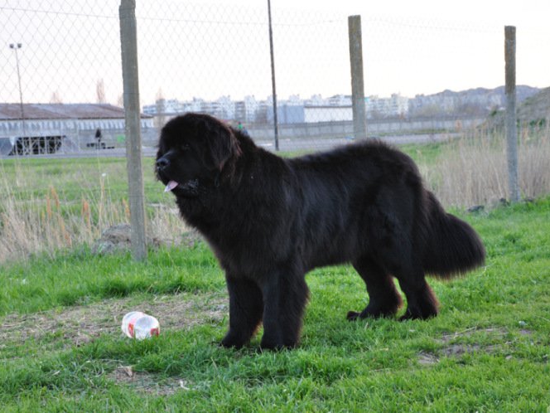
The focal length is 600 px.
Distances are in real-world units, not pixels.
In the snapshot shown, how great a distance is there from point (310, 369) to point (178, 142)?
168cm

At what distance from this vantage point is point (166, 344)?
4.29 meters

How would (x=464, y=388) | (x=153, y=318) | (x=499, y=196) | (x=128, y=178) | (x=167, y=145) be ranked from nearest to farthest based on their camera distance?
(x=464, y=388) → (x=167, y=145) → (x=153, y=318) → (x=128, y=178) → (x=499, y=196)

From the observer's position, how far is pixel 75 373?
12.4 feet

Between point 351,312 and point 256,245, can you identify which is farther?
point 351,312

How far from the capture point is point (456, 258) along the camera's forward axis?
5.00 metres

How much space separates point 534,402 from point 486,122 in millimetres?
15279

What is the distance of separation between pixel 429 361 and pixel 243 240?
145 centimetres

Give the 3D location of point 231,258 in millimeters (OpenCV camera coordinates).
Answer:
(-305, 363, 4219)

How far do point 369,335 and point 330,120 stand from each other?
19.4ft

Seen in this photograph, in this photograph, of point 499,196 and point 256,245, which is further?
point 499,196

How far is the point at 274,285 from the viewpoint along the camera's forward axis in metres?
4.15

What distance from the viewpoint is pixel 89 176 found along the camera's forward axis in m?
12.3

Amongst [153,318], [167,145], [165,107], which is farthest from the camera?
[165,107]

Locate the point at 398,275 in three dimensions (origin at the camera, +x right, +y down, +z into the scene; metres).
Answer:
(1.01, 0.56, 4.89)

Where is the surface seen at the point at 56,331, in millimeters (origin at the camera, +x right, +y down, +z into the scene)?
(-1773, 1013, 4905)

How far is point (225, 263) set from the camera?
429 centimetres

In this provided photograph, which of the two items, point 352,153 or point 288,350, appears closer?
point 288,350

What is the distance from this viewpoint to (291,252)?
425 centimetres

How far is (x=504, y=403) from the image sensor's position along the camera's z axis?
3.00m

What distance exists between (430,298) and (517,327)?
0.79 metres

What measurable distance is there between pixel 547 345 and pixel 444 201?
7141mm

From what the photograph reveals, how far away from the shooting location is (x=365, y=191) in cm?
483
